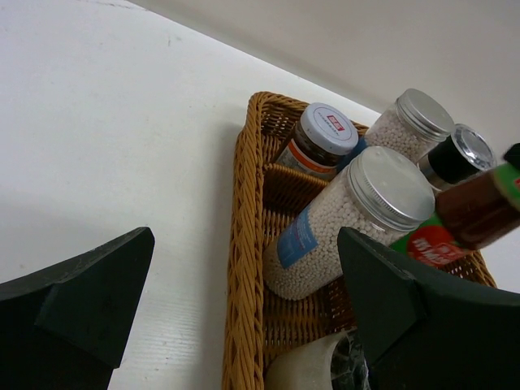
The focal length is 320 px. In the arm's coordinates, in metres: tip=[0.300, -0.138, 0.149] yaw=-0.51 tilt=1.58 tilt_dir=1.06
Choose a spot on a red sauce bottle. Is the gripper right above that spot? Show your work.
Red sauce bottle: at (477, 211)
Spot straight below the gripper: (172, 323)
Offset right in the picture ≈ 0.145 m
Offset up in the picture ≈ 0.038 m
Picture right, in the arm's axes = (cos(yaw), sin(yaw)) = (cos(-0.51), sin(-0.51)) = (0.873, -0.488)
Picture up, in the arm's axes = (-sin(yaw), cos(yaw)) = (0.488, 0.873)
Move = offset right × picture right + offset up × picture up = 0.145 × (0.873, -0.488) + 0.038 × (0.488, 0.873) = (0.145, -0.038) m
New position = tip + move = (0.300, -0.138) + (0.145, -0.038) = (0.445, -0.176) m
Length of the move = √(0.145² + (-0.038)²) = 0.150 m
Lined up (within 0.02 m)? 0.150 ≥ 0.02, so no
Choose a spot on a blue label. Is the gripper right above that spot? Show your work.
Blue label: at (296, 241)
Spot straight below the gripper: (172, 323)
Offset right in the picture ≈ 0.069 m
Offset up in the picture ≈ 0.048 m
Picture right, in the arm's axes = (cos(yaw), sin(yaw)) = (cos(-0.51), sin(-0.51)) = (0.873, -0.488)
Picture up, in the arm's axes = (-sin(yaw), cos(yaw)) = (0.488, 0.873)
Move = offset right × picture right + offset up × picture up = 0.069 × (0.873, -0.488) + 0.048 × (0.488, 0.873) = (0.084, 0.008) m
New position = tip + move = (0.300, -0.138) + (0.084, 0.008) = (0.384, -0.130) m
Length of the move = √(0.084² + 0.008²) = 0.084 m
Lined up (within 0.02 m)? 0.084 ≥ 0.02, so no
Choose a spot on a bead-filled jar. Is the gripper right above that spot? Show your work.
Bead-filled jar: at (379, 197)
Spot straight below the gripper: (172, 323)
Offset right in the picture ≈ 0.075 m
Offset up in the picture ≈ 0.034 m
Picture right, in the arm's axes = (cos(yaw), sin(yaw)) = (cos(-0.51), sin(-0.51)) = (0.873, -0.488)
Picture up, in the arm's axes = (-sin(yaw), cos(yaw)) = (0.488, 0.873)
Move = offset right × picture right + offset up × picture up = 0.075 × (0.873, -0.488) + 0.034 × (0.488, 0.873) = (0.082, -0.007) m
New position = tip + move = (0.300, -0.138) + (0.082, -0.007) = (0.382, -0.145) m
Length of the move = √(0.082² + (-0.007)²) = 0.082 m
Lined up (within 0.02 m)? 0.082 ≥ 0.02, so no
